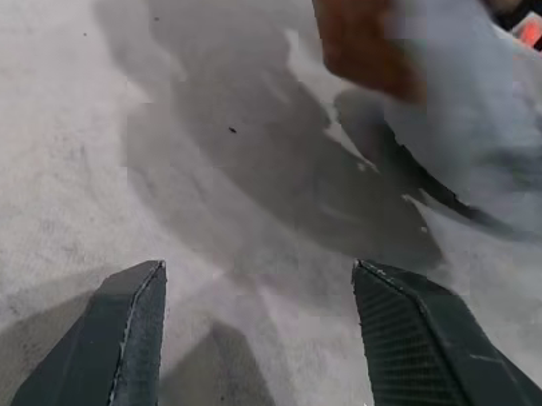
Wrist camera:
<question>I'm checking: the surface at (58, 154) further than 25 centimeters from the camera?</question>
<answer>no</answer>
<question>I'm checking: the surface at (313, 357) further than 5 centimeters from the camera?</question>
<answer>yes</answer>
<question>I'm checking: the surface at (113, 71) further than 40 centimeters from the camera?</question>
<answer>no</answer>
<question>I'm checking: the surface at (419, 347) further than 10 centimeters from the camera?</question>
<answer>no</answer>
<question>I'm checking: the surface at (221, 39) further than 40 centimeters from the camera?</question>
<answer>no</answer>
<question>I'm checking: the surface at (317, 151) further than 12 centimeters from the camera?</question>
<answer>yes</answer>
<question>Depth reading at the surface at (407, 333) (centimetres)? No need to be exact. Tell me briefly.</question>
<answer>Around 9 centimeters.</answer>
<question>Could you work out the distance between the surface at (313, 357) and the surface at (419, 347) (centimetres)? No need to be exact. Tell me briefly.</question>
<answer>4 centimeters or so.</answer>
